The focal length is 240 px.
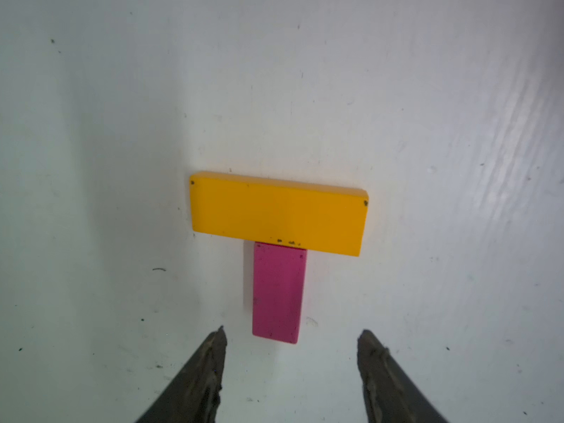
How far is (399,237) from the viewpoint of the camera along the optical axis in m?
0.124

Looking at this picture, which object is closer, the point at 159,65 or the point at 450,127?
the point at 450,127

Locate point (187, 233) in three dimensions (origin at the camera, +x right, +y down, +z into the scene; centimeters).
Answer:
(-5.9, 1.3, 15.3)

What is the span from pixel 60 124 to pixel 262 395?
221 millimetres

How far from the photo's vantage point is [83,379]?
0.229 meters

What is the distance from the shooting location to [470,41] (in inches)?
3.63

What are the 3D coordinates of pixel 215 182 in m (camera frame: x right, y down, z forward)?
(-0.033, -0.014, 0.121)

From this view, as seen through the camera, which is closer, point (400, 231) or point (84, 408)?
point (400, 231)

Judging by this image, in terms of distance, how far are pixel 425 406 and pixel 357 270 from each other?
0.255 feet

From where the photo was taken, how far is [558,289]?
11.4cm

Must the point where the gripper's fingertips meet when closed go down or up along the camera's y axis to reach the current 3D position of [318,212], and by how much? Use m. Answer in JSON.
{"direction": "up", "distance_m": 0.049}

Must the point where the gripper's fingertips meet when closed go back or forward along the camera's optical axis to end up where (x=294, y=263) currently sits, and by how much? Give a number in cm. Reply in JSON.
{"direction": "forward", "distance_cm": 3.0}

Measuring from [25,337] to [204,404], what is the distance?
0.258 meters

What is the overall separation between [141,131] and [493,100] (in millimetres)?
175

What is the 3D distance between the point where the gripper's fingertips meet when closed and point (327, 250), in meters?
0.043

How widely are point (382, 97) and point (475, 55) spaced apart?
3.8cm

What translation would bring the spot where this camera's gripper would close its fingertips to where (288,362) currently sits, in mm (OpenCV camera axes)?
(1, 51, 74)

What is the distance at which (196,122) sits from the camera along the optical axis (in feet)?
0.423

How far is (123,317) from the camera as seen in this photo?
19.1cm

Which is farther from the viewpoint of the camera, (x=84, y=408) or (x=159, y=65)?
(x=84, y=408)

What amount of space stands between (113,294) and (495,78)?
0.849 ft

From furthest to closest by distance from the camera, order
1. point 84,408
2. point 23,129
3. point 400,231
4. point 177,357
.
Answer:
point 84,408
point 177,357
point 23,129
point 400,231

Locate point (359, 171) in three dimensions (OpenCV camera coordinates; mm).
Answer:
(39, -19, 117)

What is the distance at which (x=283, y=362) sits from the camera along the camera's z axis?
0.171 meters

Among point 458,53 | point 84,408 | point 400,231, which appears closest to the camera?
point 458,53

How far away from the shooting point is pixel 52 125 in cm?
15.0

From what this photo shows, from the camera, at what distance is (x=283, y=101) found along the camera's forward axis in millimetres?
115
